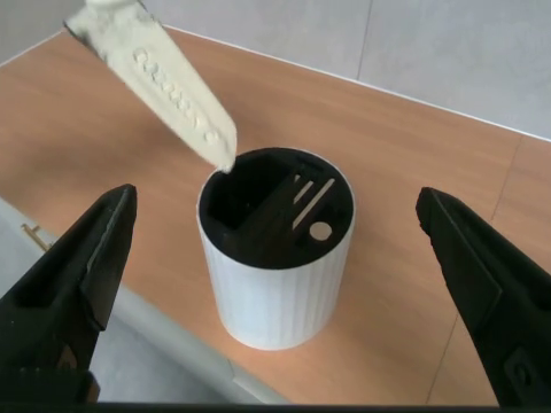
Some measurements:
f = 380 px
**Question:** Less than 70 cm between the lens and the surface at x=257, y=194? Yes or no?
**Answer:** Yes

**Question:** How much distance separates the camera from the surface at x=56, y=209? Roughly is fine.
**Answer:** 63 cm

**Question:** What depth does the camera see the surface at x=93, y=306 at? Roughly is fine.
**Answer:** 9 cm

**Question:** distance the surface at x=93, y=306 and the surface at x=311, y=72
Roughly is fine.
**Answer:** 81 cm

